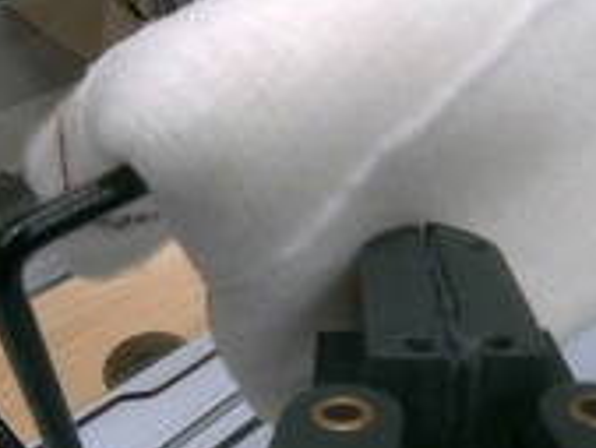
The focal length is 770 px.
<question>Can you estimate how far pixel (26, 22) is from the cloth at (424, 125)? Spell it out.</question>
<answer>one thousand nine hundred fifty-eight millimetres</answer>
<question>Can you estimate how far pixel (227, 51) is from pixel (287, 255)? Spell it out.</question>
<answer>thirty millimetres</answer>
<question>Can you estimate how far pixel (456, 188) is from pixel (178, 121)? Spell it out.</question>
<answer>forty-six millimetres</answer>
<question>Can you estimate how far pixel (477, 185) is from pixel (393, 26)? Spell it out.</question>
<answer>twenty-nine millimetres</answer>
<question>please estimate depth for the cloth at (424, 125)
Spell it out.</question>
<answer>one hundred thirteen millimetres</answer>
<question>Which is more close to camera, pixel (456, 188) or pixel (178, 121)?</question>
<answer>pixel (178, 121)</answer>
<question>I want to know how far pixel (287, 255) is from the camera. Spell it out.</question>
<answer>one hundred twelve millimetres</answer>
